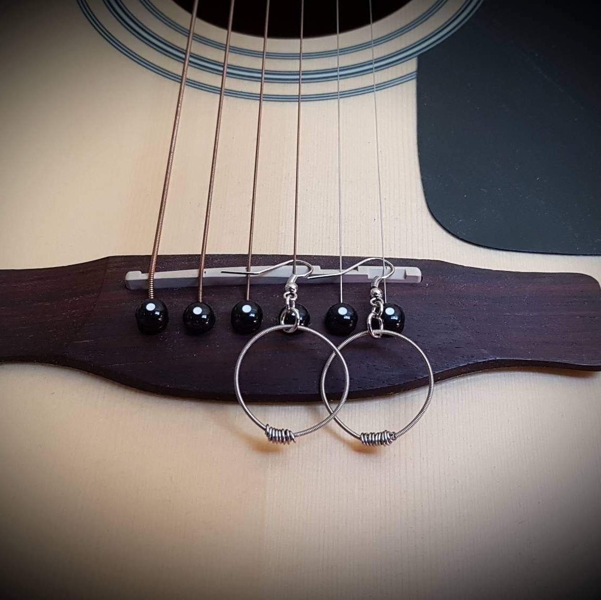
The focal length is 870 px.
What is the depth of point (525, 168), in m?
0.244
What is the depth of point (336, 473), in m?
0.186
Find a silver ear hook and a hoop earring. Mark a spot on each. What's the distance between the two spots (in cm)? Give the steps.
Silver ear hook: pixel (274, 268), depth ≈ 20.5 cm
Hoop earring: pixel (290, 329), depth ≈ 19.6 cm
Gap across the image ≈ 1.5 cm
Depth gap = 20.5 − 19.6 = 0.9 cm
Total distance = √(gap across the image² + depth gap²) = √(1.5² + 0.9²) = 1.7 cm
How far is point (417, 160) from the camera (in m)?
0.245
